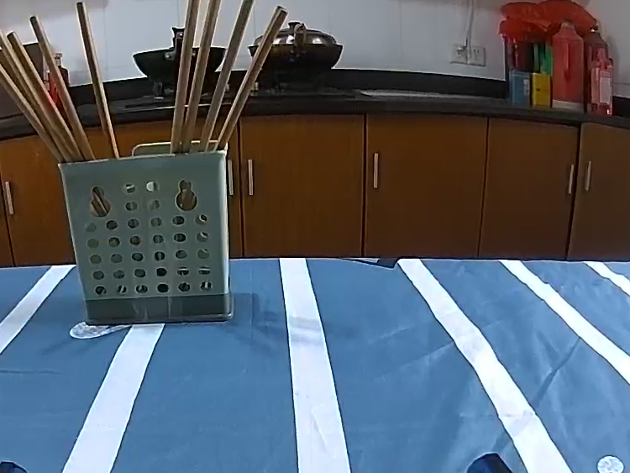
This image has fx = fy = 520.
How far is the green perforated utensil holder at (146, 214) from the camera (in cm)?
42.7
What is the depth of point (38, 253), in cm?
157.0
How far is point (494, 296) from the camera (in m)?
0.474
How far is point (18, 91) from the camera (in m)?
0.327
